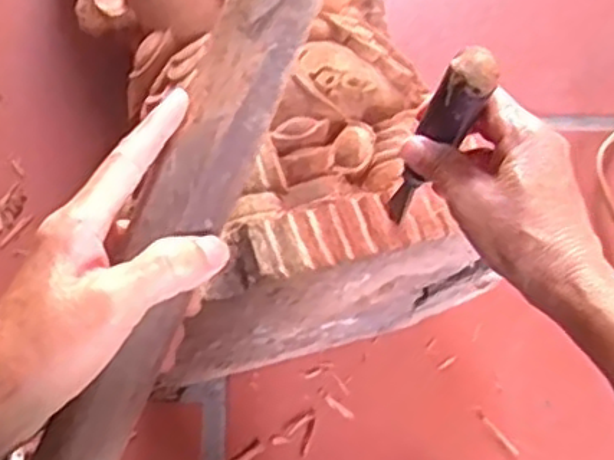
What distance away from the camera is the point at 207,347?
1.950 ft

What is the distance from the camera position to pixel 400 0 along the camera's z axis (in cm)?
84.1

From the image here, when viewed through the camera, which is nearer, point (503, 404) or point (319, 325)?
point (319, 325)

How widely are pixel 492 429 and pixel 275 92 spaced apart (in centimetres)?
41.4

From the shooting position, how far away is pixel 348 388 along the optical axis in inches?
27.49

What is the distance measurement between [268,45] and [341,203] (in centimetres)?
16.9

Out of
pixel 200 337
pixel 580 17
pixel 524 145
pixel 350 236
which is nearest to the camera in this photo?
pixel 524 145

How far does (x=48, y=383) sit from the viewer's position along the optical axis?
32.7cm

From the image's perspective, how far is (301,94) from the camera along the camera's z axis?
56.5 cm

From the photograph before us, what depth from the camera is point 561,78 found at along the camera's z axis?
82.4 cm

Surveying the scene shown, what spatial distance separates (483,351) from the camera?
0.709 m

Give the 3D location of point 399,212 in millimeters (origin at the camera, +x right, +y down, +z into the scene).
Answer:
(59, -11, 513)

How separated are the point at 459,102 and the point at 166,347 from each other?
0.187 meters

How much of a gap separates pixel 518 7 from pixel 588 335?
0.589 metres

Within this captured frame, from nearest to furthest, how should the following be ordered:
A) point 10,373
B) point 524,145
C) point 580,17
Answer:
point 10,373
point 524,145
point 580,17

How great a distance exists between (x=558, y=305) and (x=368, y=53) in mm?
297

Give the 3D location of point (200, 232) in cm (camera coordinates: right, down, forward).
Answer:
(-4.8, 0.1, 36.5)

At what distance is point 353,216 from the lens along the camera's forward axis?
524 mm

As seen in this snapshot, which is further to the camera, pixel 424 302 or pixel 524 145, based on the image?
pixel 424 302

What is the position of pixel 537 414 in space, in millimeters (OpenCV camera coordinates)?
(199, 160, 695)

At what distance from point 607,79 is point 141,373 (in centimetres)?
64.3

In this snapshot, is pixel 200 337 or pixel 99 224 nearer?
pixel 99 224

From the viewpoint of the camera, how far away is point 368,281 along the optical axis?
558mm
